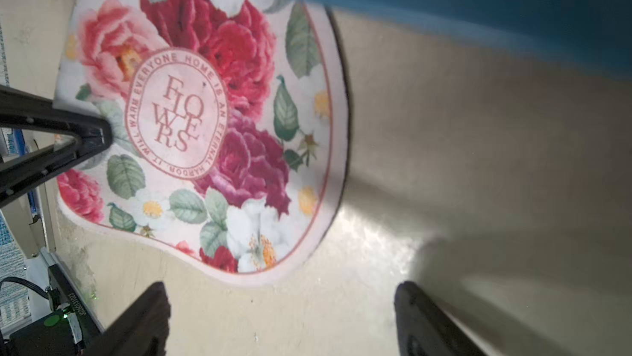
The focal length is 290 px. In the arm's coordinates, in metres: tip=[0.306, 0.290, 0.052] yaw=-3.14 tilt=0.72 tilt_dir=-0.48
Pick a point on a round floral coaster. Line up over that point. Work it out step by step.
Round floral coaster: at (206, 63)
Where the gripper would land: (334, 256)
Error right in the image ≈ -0.062 m
Error up in the image ≈ 0.076 m
Image right, in the arm's axes = (cos(yaw), sin(yaw)) = (cos(-3.14), sin(-3.14)) = (-1.000, -0.002)
Image up, in the arm's axes = (-sin(yaw), cos(yaw)) = (0.002, -1.000)
Move = error right × image right + error up × image up = -0.062 × (-1.000, -0.002) + 0.076 × (0.002, -1.000) = (0.062, -0.076) m
Target = tip + move = (0.306, 0.290) + (0.062, -0.076) = (0.368, 0.214) m
Distance to move = √(0.062² + (-0.076)²) = 0.098 m
Already lined up (within 0.02 m)? 0.098 ≥ 0.02, so no
